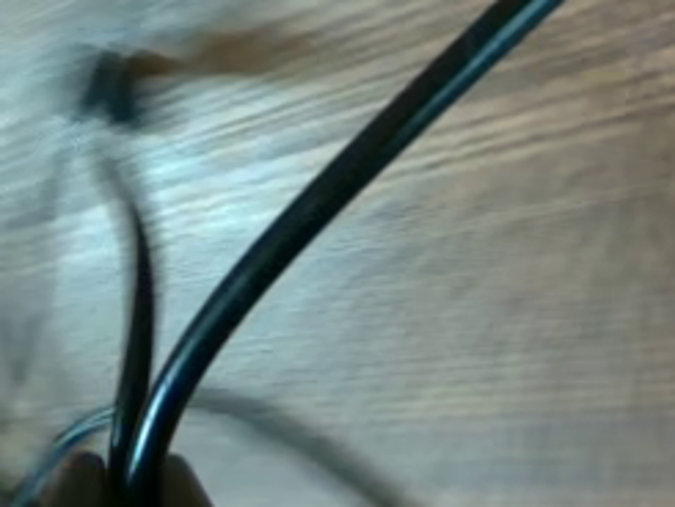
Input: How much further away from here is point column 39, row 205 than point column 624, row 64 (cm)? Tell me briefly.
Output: 5.0 cm behind.
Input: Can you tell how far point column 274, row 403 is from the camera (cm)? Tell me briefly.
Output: Maybe 18.0 cm.
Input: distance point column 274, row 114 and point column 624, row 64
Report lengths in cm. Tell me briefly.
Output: Close to 5.8 cm.
